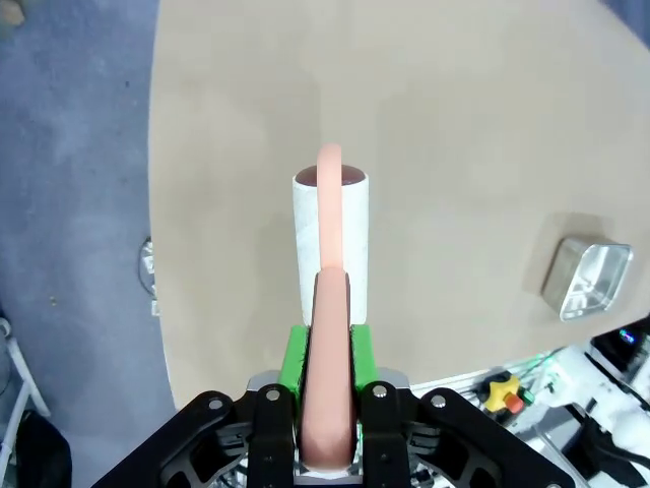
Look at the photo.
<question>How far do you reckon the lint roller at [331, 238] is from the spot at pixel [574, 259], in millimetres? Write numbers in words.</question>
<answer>Four hundred thirty-five millimetres</answer>
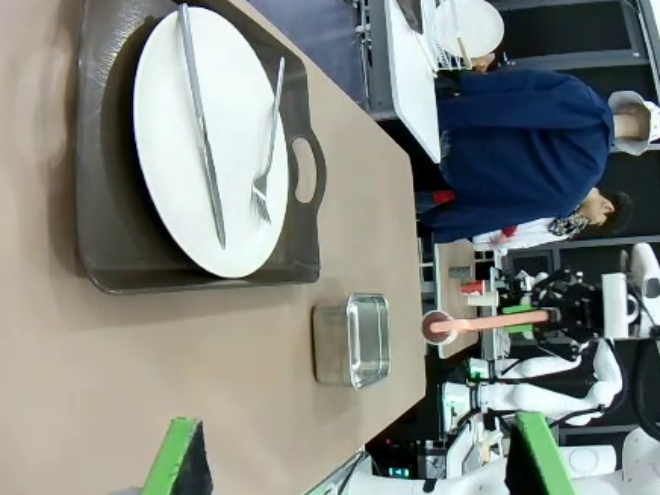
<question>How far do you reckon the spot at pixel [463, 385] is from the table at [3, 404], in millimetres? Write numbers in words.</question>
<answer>Two thousand one hundred seventy-five millimetres</answer>
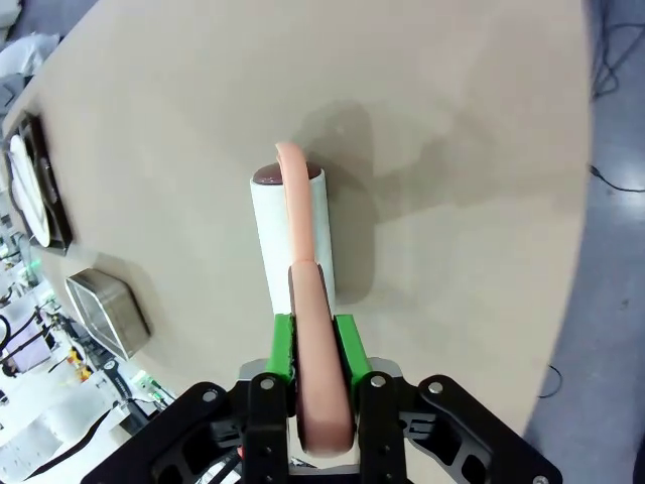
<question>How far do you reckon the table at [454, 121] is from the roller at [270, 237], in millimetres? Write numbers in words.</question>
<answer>One hundred seventeen millimetres</answer>
